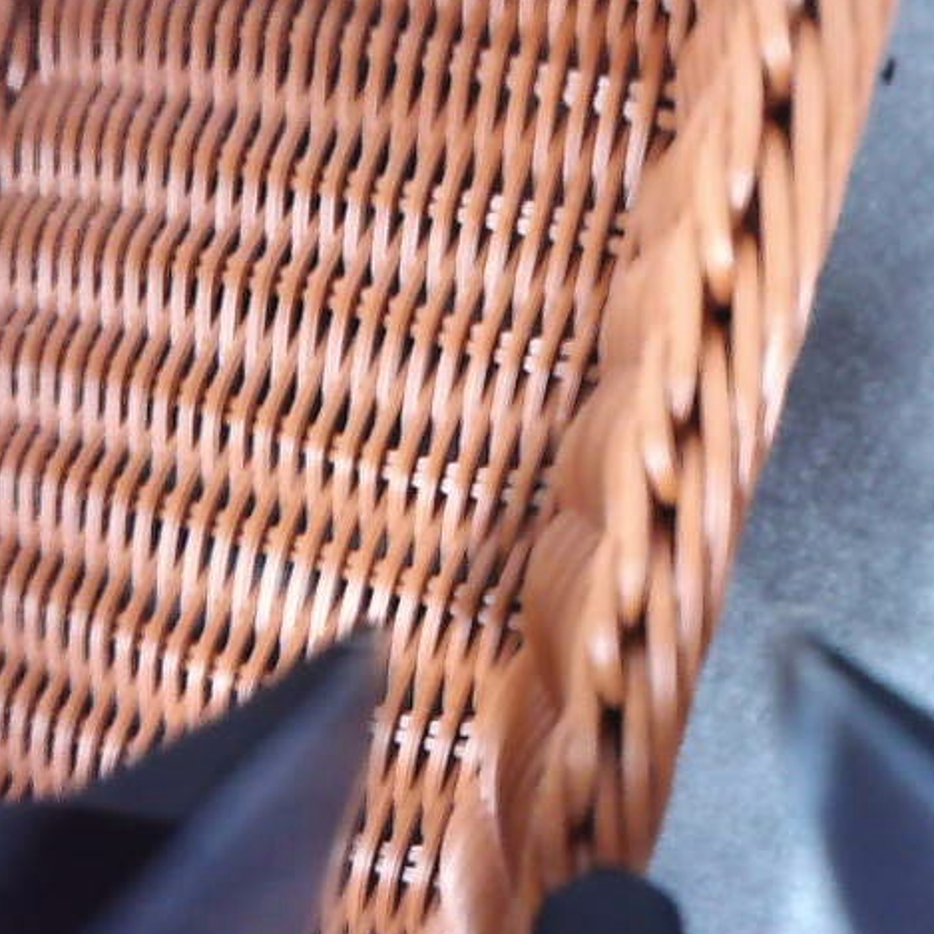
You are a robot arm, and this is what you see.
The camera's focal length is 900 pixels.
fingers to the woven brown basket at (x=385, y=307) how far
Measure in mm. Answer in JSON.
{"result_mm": 69}
